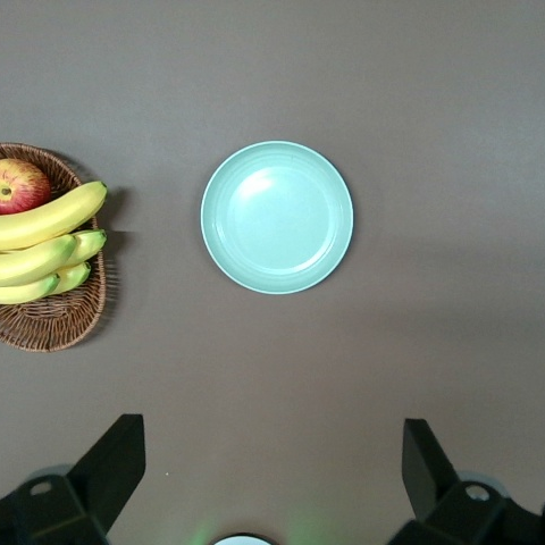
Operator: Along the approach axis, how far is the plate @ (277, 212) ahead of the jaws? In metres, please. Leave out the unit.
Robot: 0.434
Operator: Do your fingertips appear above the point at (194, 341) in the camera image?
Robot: no
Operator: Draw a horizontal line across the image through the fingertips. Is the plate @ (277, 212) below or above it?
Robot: above
